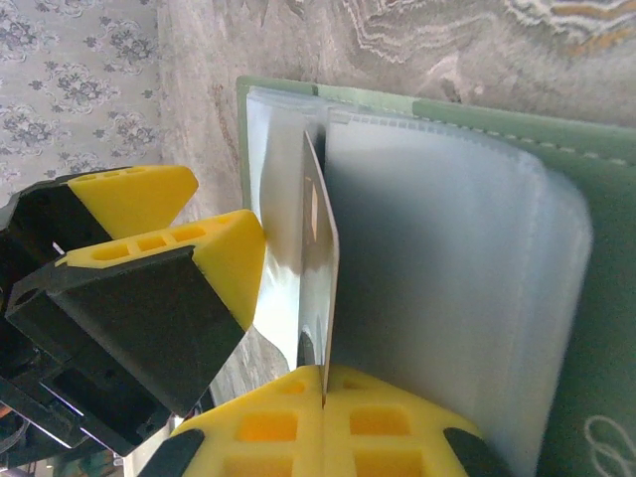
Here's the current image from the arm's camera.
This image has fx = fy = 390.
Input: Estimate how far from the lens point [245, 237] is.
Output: 0.136 m
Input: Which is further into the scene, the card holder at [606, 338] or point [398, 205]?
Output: point [398, 205]
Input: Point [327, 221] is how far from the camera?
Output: 0.085 m
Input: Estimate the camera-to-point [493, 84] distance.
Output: 0.064 m
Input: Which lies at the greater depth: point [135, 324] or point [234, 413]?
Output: point [135, 324]
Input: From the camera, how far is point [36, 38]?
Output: 0.464 m
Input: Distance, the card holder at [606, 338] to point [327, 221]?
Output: 0.053 m
